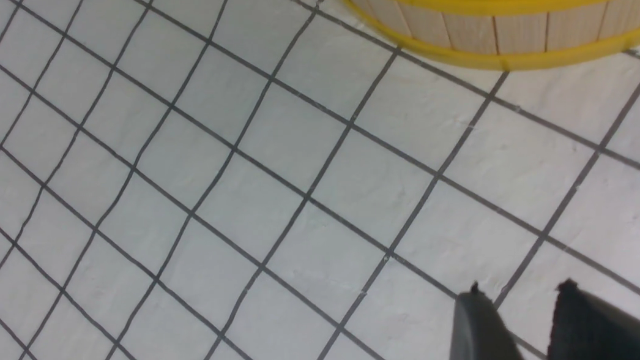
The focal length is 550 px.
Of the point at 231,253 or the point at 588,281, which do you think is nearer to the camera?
the point at 588,281

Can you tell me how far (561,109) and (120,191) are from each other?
0.748ft

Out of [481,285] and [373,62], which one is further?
[373,62]

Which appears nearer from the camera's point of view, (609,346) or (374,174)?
(609,346)

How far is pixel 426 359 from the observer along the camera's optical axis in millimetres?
236

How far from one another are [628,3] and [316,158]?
141 millimetres

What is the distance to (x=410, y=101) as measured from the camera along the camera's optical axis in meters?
0.261

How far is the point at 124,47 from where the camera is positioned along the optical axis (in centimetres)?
32.9

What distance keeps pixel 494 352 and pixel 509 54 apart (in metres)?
0.174

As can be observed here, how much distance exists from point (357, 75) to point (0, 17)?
0.260 m

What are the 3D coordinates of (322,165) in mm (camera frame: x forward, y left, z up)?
(270, -1, 7)

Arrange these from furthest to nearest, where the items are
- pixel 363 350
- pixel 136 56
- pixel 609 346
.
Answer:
pixel 136 56 > pixel 363 350 > pixel 609 346

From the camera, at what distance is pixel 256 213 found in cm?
27.8

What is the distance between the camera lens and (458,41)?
0.232 meters

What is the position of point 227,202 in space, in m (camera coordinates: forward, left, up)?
(0.285, 0.048, -0.012)

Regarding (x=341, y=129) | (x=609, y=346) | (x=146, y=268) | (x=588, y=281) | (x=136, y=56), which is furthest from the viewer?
(x=136, y=56)

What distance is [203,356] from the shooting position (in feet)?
0.896

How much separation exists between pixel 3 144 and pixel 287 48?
0.199 metres

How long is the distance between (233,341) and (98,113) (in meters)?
0.159

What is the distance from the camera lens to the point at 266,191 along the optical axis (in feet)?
0.913

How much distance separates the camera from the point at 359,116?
0.268 metres

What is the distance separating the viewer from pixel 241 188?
283mm

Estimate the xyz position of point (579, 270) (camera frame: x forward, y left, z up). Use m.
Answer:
(0.222, -0.102, -0.036)
